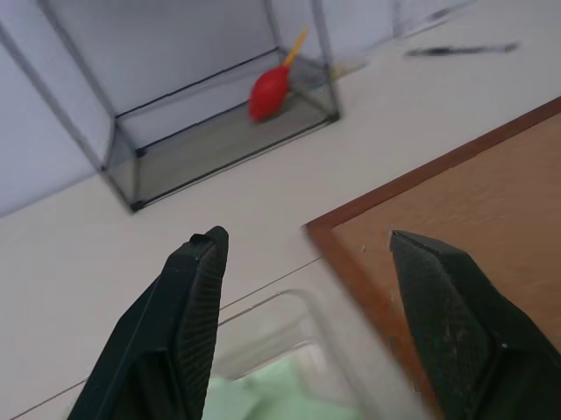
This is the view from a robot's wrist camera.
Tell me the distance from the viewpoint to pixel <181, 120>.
It's about 21.7 in away.
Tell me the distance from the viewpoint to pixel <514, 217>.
It's about 9.5 in away.
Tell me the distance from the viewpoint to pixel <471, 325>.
It's about 2.5 in away.
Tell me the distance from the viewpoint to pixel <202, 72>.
It's about 20.7 in away.
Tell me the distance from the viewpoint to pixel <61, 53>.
It's about 17.8 in away.
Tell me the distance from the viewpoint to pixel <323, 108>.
It's about 18.6 in away.
